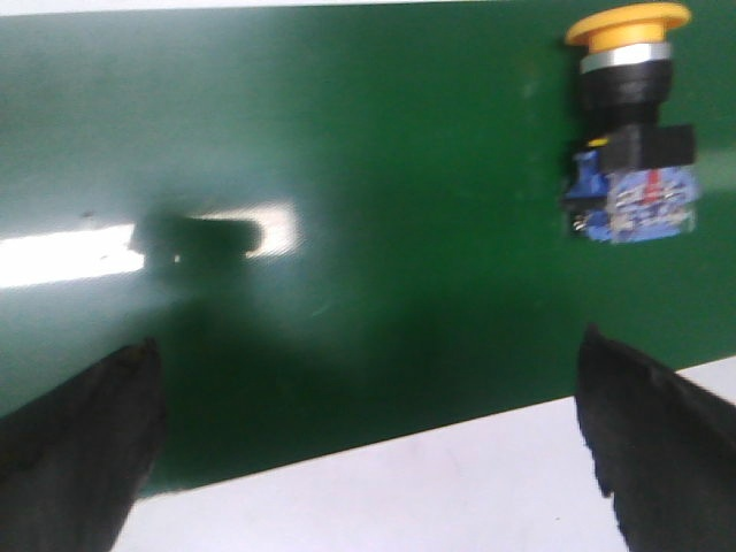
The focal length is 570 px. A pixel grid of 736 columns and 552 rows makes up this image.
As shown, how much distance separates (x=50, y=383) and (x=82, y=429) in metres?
0.100

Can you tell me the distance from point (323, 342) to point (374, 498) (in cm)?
10.3

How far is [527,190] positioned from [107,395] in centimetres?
15.8

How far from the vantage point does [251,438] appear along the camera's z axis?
7.10 inches

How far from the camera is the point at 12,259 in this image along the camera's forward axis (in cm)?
16.1

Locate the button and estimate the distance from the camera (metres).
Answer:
[631, 173], 0.189 metres

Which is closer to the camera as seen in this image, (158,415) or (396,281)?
(158,415)

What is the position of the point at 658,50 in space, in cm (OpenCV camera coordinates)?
(9.3, -6.6, 18.5)

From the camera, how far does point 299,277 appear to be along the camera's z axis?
7.18 inches

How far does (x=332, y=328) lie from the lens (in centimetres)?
18.6

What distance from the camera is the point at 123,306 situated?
169mm

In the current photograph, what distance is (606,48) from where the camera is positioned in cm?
19.0

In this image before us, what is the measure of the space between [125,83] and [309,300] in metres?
0.084

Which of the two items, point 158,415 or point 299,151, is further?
point 299,151

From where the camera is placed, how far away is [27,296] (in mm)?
162

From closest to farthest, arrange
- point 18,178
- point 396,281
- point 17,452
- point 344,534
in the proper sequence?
point 17,452
point 18,178
point 396,281
point 344,534

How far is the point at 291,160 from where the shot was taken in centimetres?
17.9

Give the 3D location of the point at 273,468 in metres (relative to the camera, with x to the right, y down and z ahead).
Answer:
(-0.031, 0.069, 0.183)
